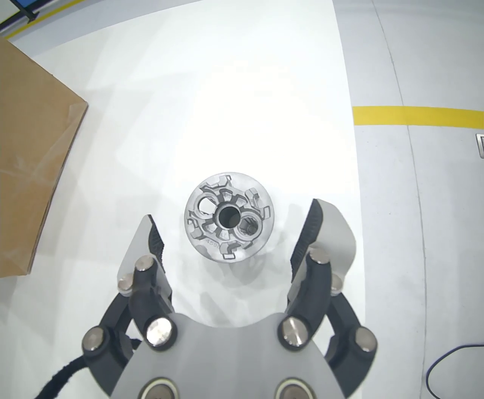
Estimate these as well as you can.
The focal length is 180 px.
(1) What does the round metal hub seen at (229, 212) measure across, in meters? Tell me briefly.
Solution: About 0.055 m across.
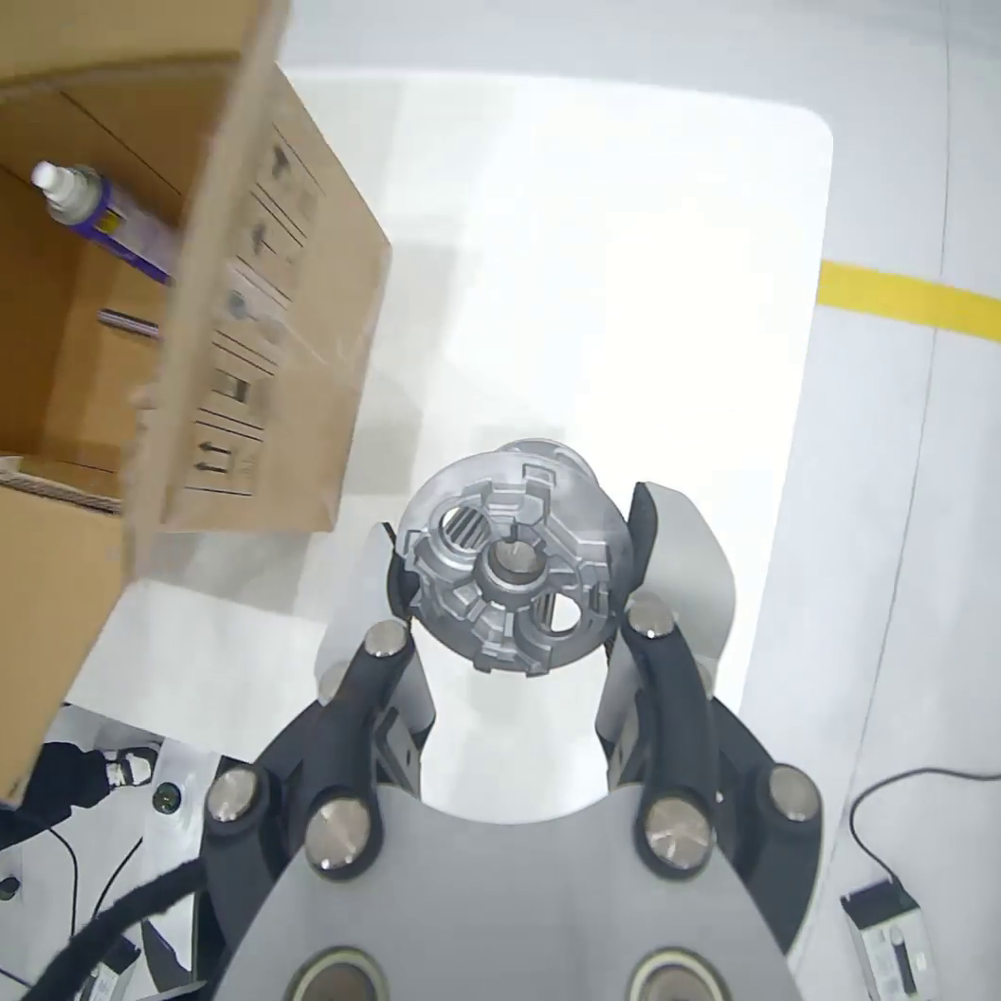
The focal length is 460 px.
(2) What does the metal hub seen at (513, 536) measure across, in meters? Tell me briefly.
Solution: About 0.054 m across.
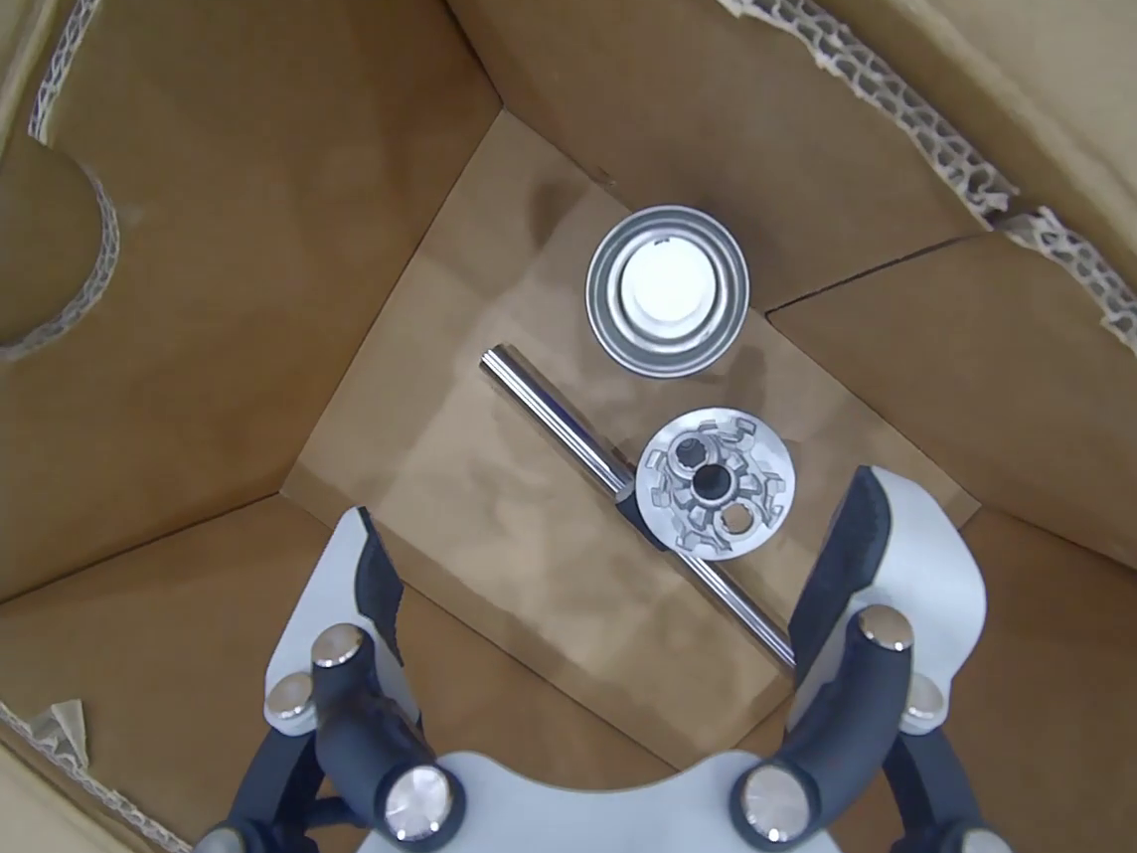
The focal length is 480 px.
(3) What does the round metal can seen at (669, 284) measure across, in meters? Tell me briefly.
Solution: About 0.043 m across.
